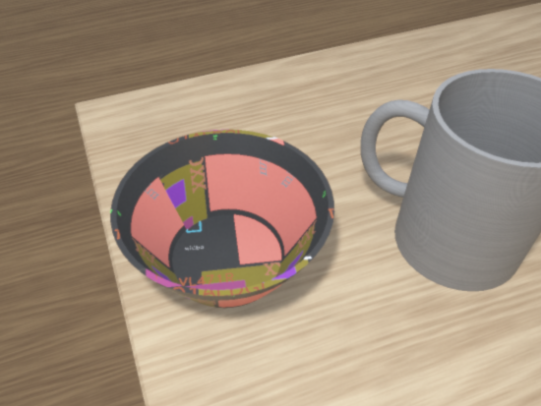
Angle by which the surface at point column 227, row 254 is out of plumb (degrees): 90°
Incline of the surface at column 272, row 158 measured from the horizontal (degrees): 66°
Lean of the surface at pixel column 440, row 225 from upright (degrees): 0°
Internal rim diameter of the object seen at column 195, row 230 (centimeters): 12.1 centimeters
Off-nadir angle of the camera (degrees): 42°
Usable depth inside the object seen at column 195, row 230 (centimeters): 5.2 centimeters
